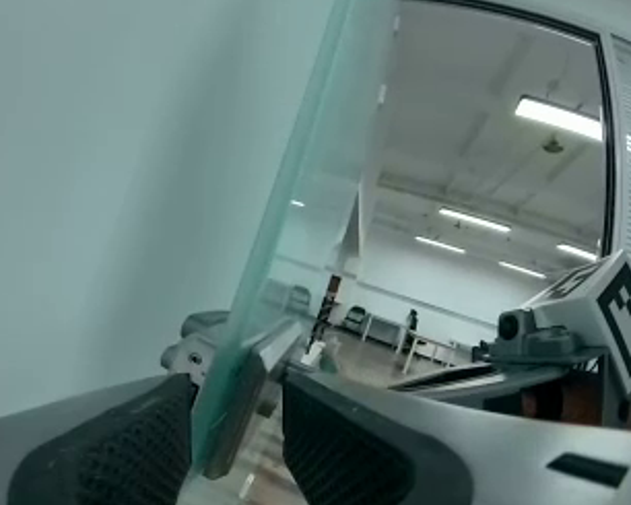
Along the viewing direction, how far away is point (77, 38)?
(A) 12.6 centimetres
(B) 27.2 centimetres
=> (A) 12.6 centimetres
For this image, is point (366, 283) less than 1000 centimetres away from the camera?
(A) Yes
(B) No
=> (A) Yes
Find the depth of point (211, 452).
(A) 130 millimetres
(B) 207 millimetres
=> (A) 130 millimetres
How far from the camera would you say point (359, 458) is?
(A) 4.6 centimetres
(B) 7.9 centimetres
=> (B) 7.9 centimetres
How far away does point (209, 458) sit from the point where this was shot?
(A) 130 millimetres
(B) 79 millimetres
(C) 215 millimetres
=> (A) 130 millimetres
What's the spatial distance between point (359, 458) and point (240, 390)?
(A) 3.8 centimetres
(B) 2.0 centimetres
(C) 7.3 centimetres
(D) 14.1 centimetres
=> (C) 7.3 centimetres
